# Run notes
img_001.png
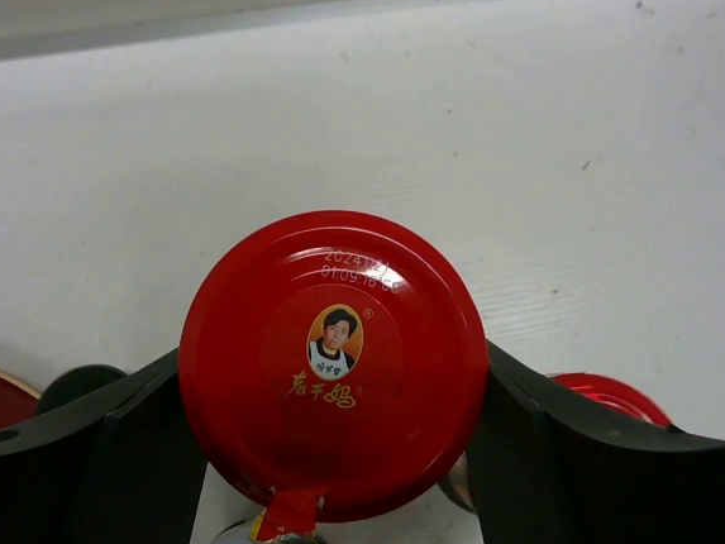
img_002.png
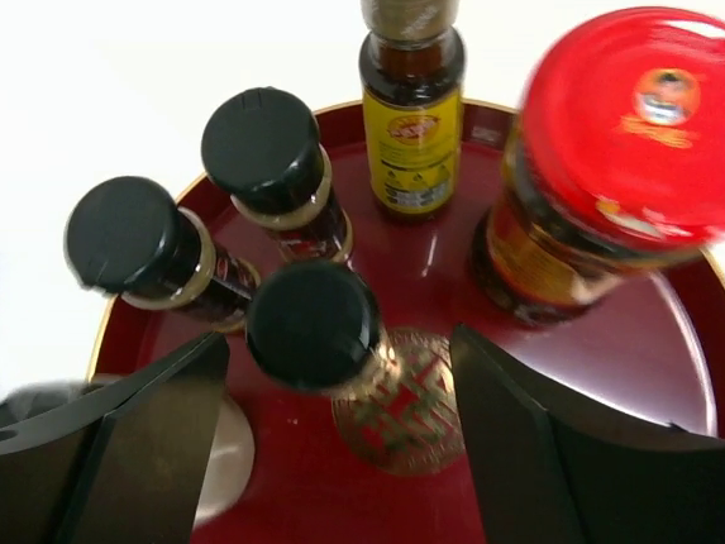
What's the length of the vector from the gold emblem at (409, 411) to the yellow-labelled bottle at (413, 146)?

approximately 12.4 centimetres

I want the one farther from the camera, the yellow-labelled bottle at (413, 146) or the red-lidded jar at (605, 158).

the yellow-labelled bottle

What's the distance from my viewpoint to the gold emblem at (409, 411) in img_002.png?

approximately 23.8 centimetres

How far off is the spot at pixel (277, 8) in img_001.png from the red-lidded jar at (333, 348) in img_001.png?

approximately 33.1 centimetres

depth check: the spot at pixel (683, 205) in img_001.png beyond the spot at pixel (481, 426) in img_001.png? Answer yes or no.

yes

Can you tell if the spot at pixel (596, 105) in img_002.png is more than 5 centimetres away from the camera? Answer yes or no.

yes

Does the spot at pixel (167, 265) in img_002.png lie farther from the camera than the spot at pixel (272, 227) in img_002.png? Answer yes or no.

no

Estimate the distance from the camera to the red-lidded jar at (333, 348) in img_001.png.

approximately 10.2 centimetres

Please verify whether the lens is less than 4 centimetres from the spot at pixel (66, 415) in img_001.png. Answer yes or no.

no

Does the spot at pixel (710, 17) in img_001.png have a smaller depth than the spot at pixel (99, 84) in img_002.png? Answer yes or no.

no

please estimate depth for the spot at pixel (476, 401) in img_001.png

approximately 10.5 centimetres

